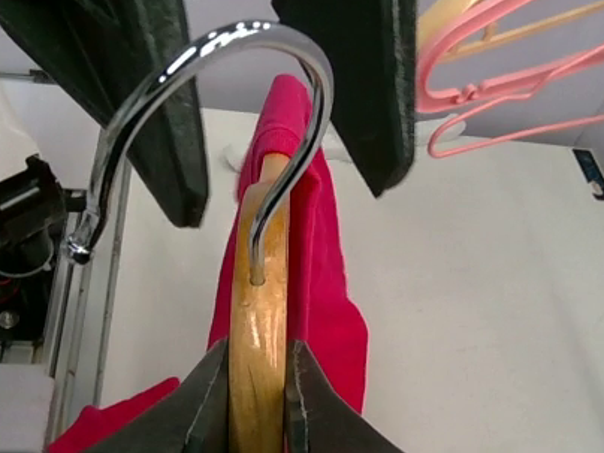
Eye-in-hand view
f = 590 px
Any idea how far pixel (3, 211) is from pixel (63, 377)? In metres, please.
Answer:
0.168
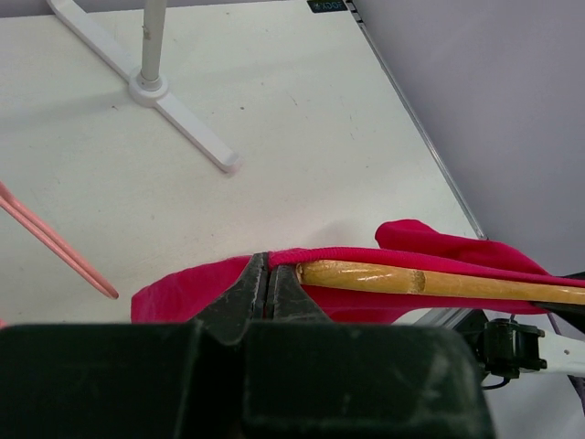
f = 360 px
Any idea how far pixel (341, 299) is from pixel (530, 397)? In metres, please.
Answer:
0.807
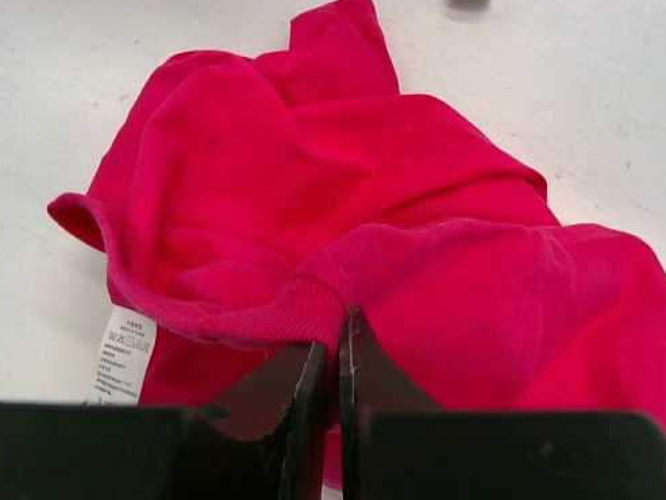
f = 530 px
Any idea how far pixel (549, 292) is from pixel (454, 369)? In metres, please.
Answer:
0.059
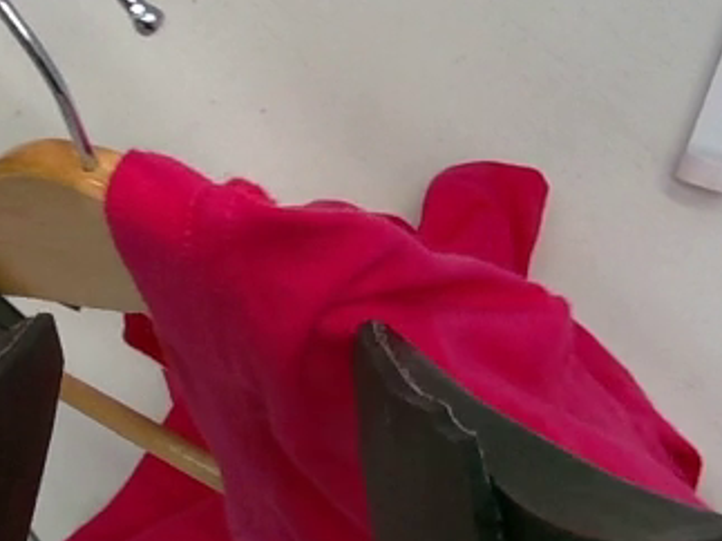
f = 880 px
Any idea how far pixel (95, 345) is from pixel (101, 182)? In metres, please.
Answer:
0.337
